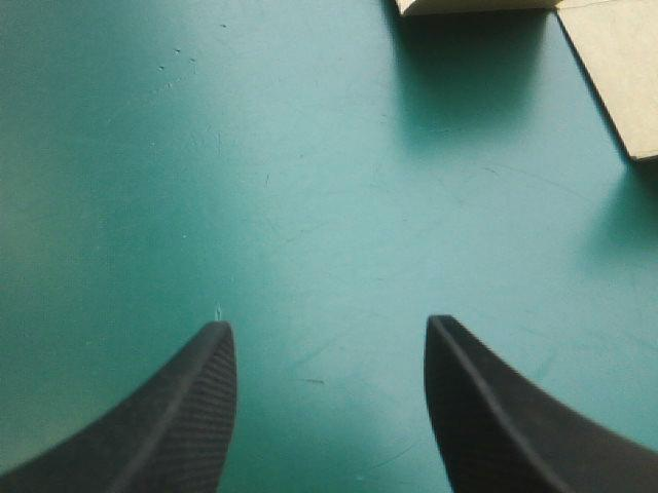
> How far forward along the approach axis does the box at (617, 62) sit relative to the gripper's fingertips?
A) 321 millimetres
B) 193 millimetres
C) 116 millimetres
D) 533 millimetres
B) 193 millimetres
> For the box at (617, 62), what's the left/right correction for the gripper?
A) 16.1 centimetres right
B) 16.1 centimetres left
A) 16.1 centimetres right
